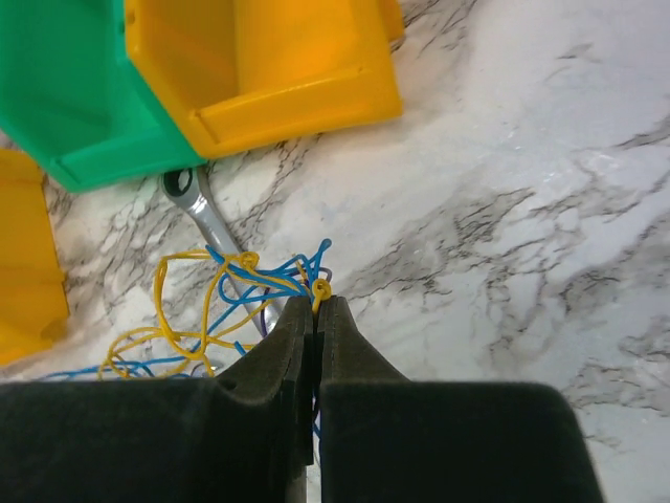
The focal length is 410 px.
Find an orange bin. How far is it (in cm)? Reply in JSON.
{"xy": [247, 73], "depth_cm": 26.0}
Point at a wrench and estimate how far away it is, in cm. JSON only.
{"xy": [194, 198], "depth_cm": 26.8}
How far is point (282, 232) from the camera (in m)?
0.252
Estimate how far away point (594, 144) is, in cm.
18.7
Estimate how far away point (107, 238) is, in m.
0.315
